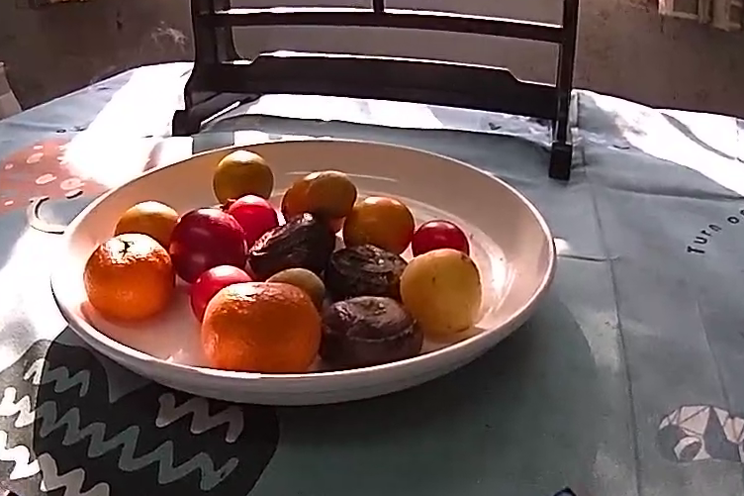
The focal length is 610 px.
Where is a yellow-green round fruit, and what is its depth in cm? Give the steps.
Position in the image: (441, 284)
Opposite edges: (401, 303), (481, 283)
Size in the image = √((481 − 401)² + (303 − 283)²) = 82 px
Actual size ≈ 3.5 cm
Distance = focal length × actual size ÷ size in the image = 610 × 3.5 ÷ 82 = 26.0 cm
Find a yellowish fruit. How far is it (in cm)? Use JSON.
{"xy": [150, 217], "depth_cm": 31.0}
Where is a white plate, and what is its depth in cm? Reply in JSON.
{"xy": [512, 244], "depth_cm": 31.2}
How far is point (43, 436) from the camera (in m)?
0.24
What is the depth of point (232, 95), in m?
0.61
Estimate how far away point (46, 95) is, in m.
1.44
